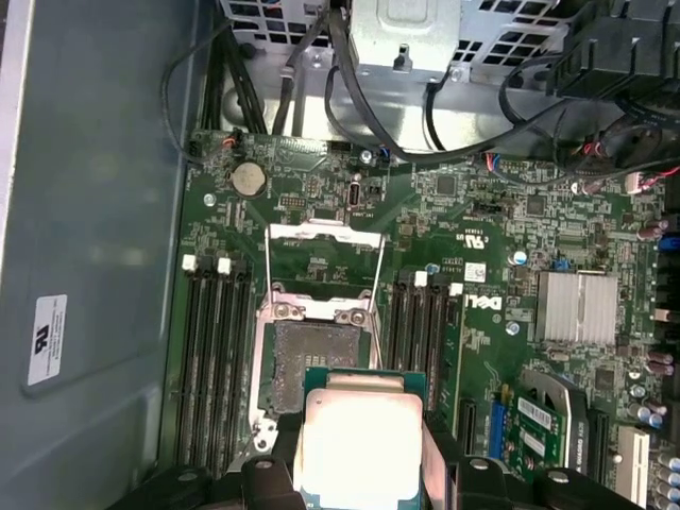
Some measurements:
Suppose the right side of the image were blacked out. Would the silver heat sink at (x=576, y=309) be hidden?
Answer: yes
If the camera's view of one object were obstructed by the other after lining them up, which would be doing the obstructing, the open socket or the chip at (x=361, y=440)?
Answer: the chip
With equal real widths, which would appear wider in the image: the chip at (x=361, y=440) or the open socket?
Answer: the chip
If the silver heat sink at (x=576, y=309) swapped spots with whatever lies at the centre of the frame, would the centre item head left or right?
Answer: right
